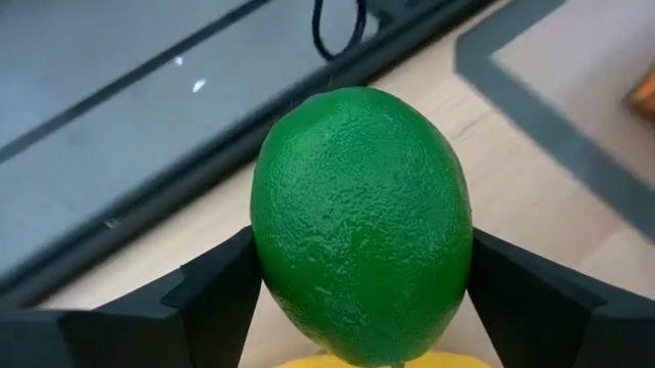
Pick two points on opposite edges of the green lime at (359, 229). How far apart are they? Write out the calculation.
Actual size ≈ 5.9 cm
Opposite edges: (255, 245), (470, 213)
Size in the image = √((470 − 255)² + (245 − 213)²) = 217 px
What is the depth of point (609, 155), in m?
0.19
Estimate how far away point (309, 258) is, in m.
0.08
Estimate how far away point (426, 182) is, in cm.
8.3
